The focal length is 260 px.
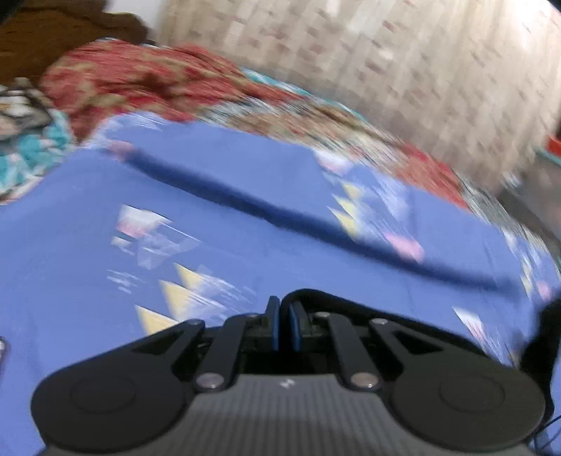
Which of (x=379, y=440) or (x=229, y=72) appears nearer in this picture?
(x=379, y=440)

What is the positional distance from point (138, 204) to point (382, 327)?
39.9cm

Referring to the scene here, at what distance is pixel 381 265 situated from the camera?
0.452 meters

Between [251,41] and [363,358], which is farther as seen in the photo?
[251,41]

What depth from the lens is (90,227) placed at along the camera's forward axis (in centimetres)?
29.3

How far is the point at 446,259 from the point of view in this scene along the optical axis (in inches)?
17.95

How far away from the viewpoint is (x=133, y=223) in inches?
13.11

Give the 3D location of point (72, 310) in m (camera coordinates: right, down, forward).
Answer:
(-0.221, 0.072, 0.197)

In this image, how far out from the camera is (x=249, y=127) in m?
0.540

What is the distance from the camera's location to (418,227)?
0.477 meters

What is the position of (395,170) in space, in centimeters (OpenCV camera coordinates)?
(26.3, -17.0, 57.9)

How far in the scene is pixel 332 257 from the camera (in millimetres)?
419

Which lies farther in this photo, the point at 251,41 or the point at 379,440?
the point at 251,41

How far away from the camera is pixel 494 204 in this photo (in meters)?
0.744

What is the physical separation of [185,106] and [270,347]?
68.2 cm

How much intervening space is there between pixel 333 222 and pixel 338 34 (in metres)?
0.970

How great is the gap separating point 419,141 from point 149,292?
128.0cm

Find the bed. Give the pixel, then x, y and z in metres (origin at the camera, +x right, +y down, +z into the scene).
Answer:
(88, 246), at (-0.257, 0.007, 0.269)
